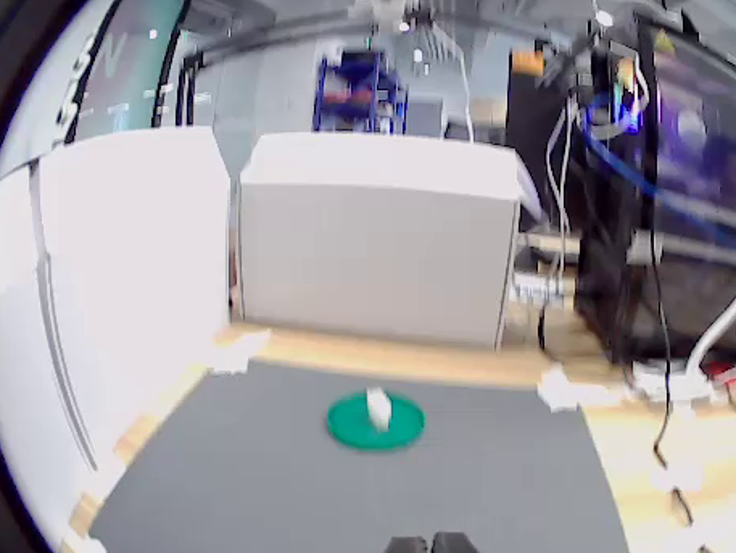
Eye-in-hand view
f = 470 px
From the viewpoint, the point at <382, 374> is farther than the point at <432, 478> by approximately 159 millimetres.
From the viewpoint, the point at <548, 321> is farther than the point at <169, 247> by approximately 198 millimetres.
